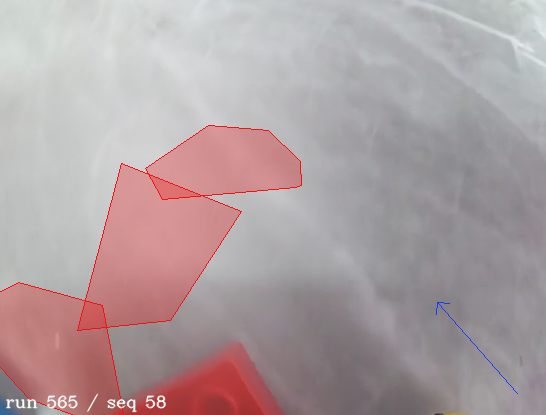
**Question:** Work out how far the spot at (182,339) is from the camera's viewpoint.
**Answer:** About 9.3 centimeters.

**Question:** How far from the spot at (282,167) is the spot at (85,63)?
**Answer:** 6.7 centimeters

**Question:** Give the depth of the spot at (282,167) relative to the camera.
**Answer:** 9.9 centimeters, roughly.

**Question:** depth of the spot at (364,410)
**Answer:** It's 9.1 centimeters away.

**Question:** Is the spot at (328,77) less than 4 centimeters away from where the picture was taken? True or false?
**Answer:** false

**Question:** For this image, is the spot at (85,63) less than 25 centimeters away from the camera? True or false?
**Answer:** true

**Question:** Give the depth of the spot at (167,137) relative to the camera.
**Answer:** Looks like 10.1 centimeters.

